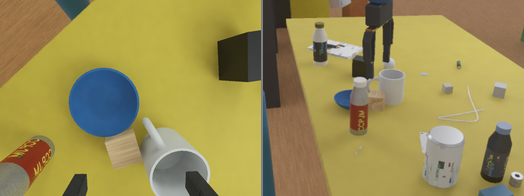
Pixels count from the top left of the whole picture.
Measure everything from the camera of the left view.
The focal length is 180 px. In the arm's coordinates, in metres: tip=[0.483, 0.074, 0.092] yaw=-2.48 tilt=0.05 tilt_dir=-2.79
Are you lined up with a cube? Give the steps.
Cube: pixel (123, 149)
Going straight down, the gripper lands at: (130, 149)
Gap right in the image ≈ -0.009 m
Gap up in the image ≈ 0.001 m
Image right, in the arm's axes = (cos(yaw), sin(yaw)) = (cos(-2.48), sin(-2.48)) = (-0.789, -0.614)
Image up, in the arm's axes = (-sin(yaw), cos(yaw)) = (0.614, -0.789)
Move = gap right · image right + gap up · image up = -0.009 · (-0.789, -0.614) + 0.001 · (0.614, -0.789) = (0.008, 0.005) m
Target = tip + move = (0.483, 0.074) + (0.008, 0.005) = (0.491, 0.079) m
Distance to move = √(0.008² + 0.005²) = 0.009 m
Lined up (within 0.02 m)? 0.009 < 0.02, so yes
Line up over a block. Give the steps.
Block: pixel (243, 57)
Going straight down, the gripper lands at: (130, 149)
Gap right in the image ≈ 0.138 m
Gap up in the image ≈ 0.119 m
Image right, in the arm's axes = (cos(yaw), sin(yaw)) = (cos(-2.48), sin(-2.48)) = (-0.789, -0.614)
Image up, in the arm's axes = (-sin(yaw), cos(yaw)) = (0.614, -0.789)
Move = gap right · image right + gap up · image up = 0.138 · (-0.789, -0.614) + 0.119 · (0.614, -0.789) = (-0.036, -0.179) m
Target = tip + move = (0.483, 0.074) + (-0.036, -0.179) = (0.447, -0.105) m
Distance to move = √((-0.036)² + (-0.179)²) = 0.183 m
Lined up before the move (within 0.02 m)? 0.183 ≥ 0.02, so no
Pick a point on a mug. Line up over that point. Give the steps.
Mug: pixel (170, 164)
Going straight down, the gripper lands at: (130, 149)
Gap right in the image ≈ 0.069 m
Gap up in the image ≈ -0.045 m
Image right, in the arm's axes = (cos(yaw), sin(yaw)) = (cos(-2.48), sin(-2.48)) = (-0.789, -0.614)
Image up, in the arm's axes = (-sin(yaw), cos(yaw)) = (0.614, -0.789)
Move = gap right · image right + gap up · image up = 0.069 · (-0.789, -0.614) + (-0.045) · (0.614, -0.789) = (-0.082, -0.007) m
Target = tip + move = (0.483, 0.074) + (-0.082, -0.007) = (0.401, 0.067) m
Distance to move = √((-0.082)² + (-0.007)²) = 0.082 m
Lined up before the move (within 0.02 m)? 0.082 ≥ 0.02, so no
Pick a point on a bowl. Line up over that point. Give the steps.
Bowl: pixel (104, 102)
Going straight down, the gripper lands at: (130, 149)
Gap right in the image ≈ -0.035 m
Gap up in the image ≈ 0.060 m
Image right, in the arm's axes = (cos(yaw), sin(yaw)) = (cos(-2.48), sin(-2.48)) = (-0.789, -0.614)
Image up, in the arm's axes = (-sin(yaw), cos(yaw)) = (0.614, -0.789)
Move = gap right · image right + gap up · image up = -0.035 · (-0.789, -0.614) + 0.060 · (0.614, -0.789) = (0.064, -0.026) m
Target = tip + move = (0.483, 0.074) + (0.064, -0.026) = (0.547, 0.048) m
Distance to move = √(0.064² + (-0.026)²) = 0.069 m
Lined up before the move (within 0.02 m)? 0.069 ≥ 0.02, so no
